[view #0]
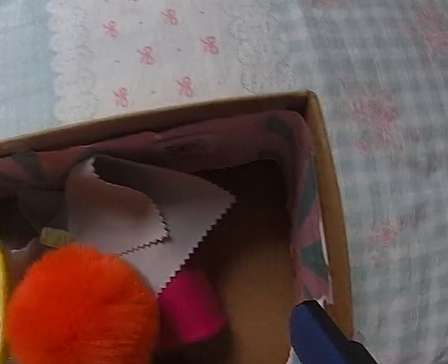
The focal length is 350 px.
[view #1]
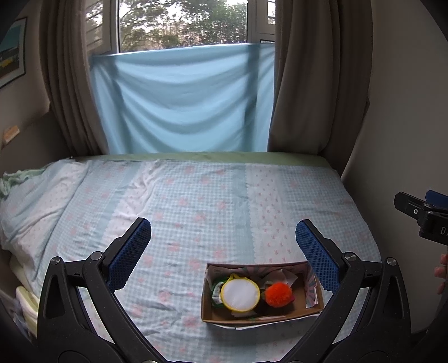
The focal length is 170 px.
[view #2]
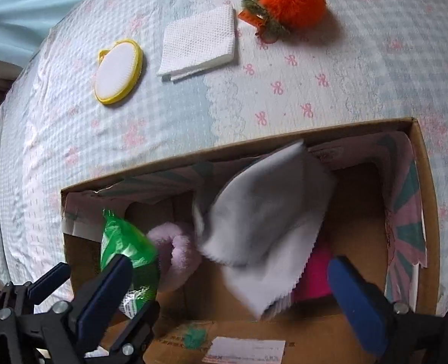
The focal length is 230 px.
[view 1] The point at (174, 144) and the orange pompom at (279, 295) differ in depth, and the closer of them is the orange pompom at (279, 295).
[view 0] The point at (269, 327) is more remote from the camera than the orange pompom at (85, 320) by 87 mm.
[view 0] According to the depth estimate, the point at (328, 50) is 233 mm from the camera.
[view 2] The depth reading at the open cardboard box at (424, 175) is 88 mm.
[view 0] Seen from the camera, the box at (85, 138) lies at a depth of 141 mm.
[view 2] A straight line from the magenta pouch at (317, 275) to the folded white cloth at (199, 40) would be 290 mm long.
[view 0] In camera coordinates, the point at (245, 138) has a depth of 170 mm.
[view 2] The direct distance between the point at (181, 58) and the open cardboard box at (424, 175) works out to 285 mm.
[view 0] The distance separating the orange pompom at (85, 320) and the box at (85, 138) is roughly 78 mm.
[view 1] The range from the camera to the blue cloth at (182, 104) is 1020 mm.
